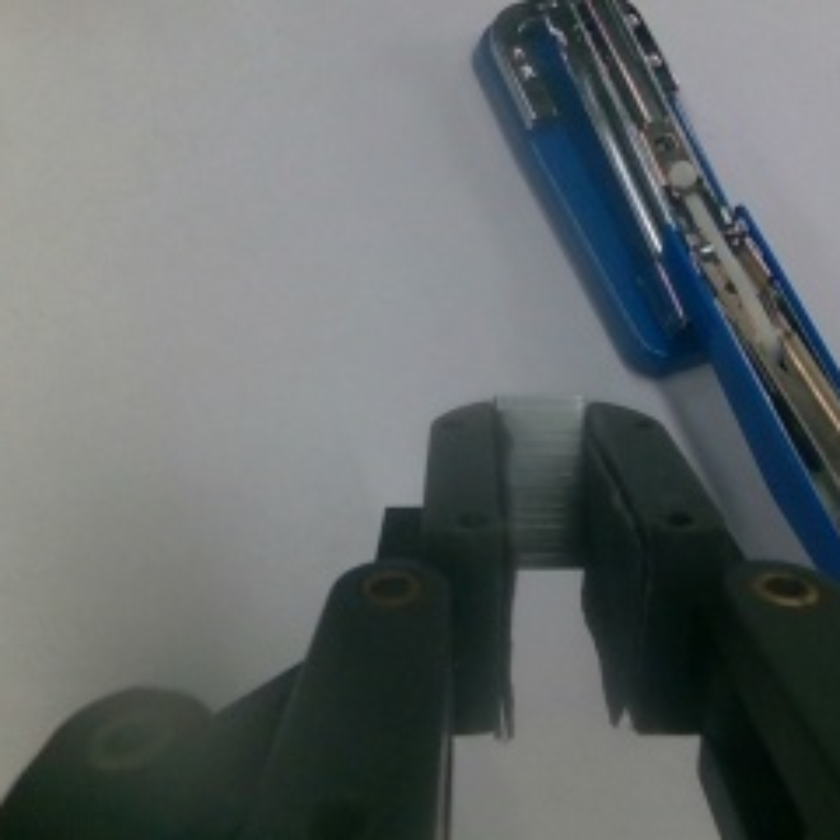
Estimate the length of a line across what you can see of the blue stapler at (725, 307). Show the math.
True size ≈ 4.7 cm
Opposite edges: (629, 362), (784, 275)
Apparent size = sqrt((784 - 629)^2 + (362 - 275)^2) = 178 px
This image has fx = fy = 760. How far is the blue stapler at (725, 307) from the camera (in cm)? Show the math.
Distance from the camera = focal length * true size / apparent size = 760 * 4.7 / 178 = 20.1 cm
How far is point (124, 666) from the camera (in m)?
0.179
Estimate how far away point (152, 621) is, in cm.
18.3
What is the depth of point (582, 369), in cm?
22.0
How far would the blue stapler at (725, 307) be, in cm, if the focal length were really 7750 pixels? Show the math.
Distance from the camera = focal length * true size / apparent size = 7750 * 4.7 / 178 = 204.6 cm
